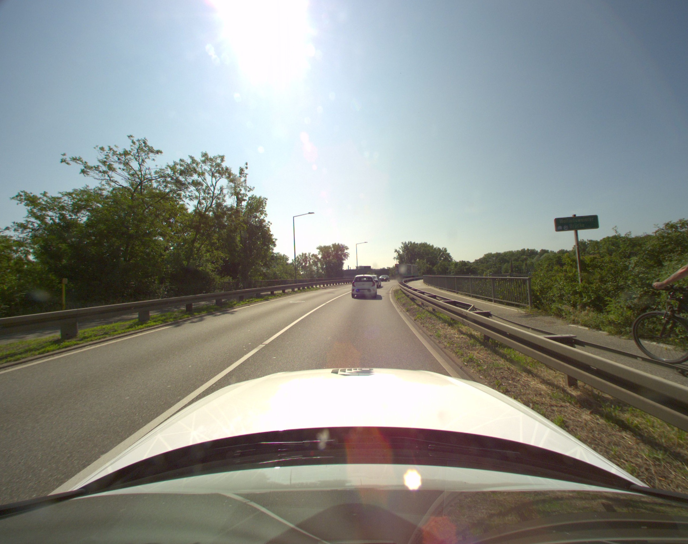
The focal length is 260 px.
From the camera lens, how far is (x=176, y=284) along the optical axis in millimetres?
15357

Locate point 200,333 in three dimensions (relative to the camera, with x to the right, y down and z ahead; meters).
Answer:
(-3.83, 1.59, 6.63)

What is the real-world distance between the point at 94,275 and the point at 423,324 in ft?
41.5

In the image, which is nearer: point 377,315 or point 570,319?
point 570,319

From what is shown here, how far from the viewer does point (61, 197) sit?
459 inches

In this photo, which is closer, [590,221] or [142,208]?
[590,221]

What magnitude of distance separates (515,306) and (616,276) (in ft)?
9.81

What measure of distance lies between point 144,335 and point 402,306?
28.8ft

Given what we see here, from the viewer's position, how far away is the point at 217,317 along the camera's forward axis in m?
9.25

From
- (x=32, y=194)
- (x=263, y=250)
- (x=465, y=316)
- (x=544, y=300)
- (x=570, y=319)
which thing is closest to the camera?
(x=465, y=316)

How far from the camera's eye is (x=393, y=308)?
432 inches

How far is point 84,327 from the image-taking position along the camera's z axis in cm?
666

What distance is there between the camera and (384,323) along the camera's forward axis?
7625 millimetres

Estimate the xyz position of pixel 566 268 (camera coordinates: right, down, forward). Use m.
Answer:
(6.05, -0.06, 7.14)

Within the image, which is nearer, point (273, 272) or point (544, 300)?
point (544, 300)

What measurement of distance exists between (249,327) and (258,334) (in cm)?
95

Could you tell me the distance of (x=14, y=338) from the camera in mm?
6396

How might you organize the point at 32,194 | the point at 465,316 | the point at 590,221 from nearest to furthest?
the point at 465,316
the point at 590,221
the point at 32,194

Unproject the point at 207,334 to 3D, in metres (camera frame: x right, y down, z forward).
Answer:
(-3.51, 1.57, 6.40)

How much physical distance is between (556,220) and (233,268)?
23.8 metres

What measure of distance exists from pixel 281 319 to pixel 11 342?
19.5ft

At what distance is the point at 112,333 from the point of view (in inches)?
251

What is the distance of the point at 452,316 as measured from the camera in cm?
571
